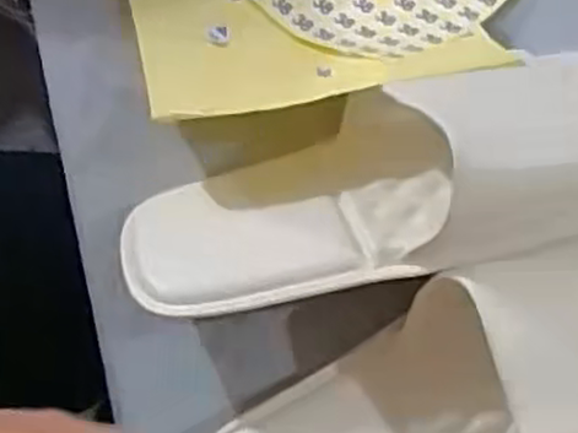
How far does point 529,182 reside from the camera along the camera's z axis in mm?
337

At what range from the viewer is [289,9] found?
1.382ft

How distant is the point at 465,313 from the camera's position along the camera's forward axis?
37.6 cm

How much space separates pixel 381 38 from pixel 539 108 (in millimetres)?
91

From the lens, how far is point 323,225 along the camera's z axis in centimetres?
35.7

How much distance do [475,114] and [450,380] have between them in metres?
0.113

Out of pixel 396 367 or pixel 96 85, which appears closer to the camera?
pixel 396 367

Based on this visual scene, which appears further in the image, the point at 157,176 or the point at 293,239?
the point at 157,176

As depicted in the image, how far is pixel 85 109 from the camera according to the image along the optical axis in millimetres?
419

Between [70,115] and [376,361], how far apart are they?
7.28 inches

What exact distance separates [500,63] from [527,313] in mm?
105

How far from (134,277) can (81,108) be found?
0.111 metres

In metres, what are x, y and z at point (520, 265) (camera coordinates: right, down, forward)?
(0.090, 0.019, 0.342)

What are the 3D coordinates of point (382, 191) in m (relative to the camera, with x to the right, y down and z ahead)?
(0.039, -0.010, 0.367)

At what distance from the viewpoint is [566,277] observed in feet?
1.136

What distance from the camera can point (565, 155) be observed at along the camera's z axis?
1.128 ft

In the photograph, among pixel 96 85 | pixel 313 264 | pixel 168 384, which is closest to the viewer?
pixel 313 264

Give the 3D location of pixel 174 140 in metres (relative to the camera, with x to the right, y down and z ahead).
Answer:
(-0.052, -0.034, 0.400)

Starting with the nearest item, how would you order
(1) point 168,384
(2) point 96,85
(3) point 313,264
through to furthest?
(3) point 313,264, (1) point 168,384, (2) point 96,85

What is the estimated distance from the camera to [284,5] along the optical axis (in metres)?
0.422

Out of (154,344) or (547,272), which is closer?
(547,272)

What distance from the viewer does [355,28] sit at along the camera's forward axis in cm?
41.4

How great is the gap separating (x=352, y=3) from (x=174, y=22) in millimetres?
85
